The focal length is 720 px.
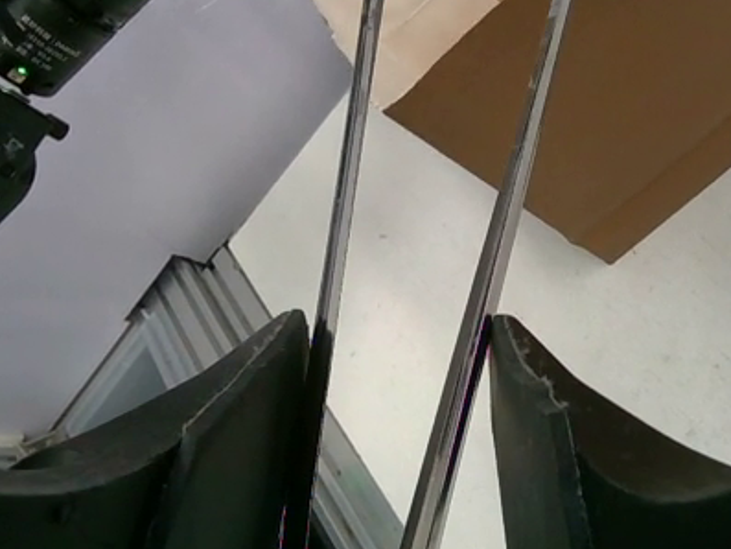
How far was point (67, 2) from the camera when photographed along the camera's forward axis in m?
0.338

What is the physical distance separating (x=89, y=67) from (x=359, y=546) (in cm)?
45.2

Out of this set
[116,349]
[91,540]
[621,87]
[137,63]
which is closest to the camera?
[91,540]

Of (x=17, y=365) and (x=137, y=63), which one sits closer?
(x=137, y=63)

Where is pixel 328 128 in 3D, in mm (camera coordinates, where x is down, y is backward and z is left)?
(-146, -719, 36)

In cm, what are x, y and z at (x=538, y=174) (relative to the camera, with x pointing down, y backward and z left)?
(-5.4, -37.8, -9.3)

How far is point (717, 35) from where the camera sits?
34.4 centimetres

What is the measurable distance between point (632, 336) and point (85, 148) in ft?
1.639

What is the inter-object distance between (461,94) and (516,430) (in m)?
0.225

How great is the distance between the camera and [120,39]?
0.621 metres

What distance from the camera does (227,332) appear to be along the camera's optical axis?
0.746 m

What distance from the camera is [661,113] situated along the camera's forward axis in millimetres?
378

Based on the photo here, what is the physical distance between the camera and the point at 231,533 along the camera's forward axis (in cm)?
9.6

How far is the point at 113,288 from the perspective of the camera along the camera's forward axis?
0.788 metres

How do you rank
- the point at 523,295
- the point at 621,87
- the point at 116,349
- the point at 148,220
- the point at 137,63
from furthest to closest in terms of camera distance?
the point at 116,349
the point at 148,220
the point at 137,63
the point at 523,295
the point at 621,87

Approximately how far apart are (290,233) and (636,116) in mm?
408

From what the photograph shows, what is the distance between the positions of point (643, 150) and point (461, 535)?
0.295 metres

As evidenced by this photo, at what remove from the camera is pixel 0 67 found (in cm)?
34.8

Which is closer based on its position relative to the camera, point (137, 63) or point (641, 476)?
point (641, 476)

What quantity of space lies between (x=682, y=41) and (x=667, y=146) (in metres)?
0.082

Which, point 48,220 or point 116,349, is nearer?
point 48,220

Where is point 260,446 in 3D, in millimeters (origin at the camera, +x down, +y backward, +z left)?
(26, -110, 15)

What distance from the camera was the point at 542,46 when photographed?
0.277 m
